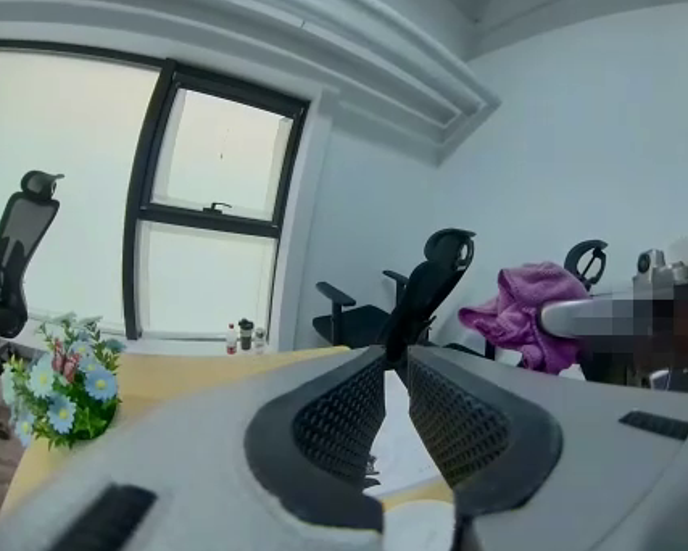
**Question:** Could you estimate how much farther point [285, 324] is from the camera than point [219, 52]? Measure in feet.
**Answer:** The gap is 2.1 ft.

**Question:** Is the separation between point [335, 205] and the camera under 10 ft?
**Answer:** yes

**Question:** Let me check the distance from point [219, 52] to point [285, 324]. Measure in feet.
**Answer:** They're about 5.2 ft apart.

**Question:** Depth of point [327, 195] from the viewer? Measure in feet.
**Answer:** Its depth is about 4.7 ft.

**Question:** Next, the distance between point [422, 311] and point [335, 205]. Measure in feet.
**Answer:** That's roughly 2.7 ft.

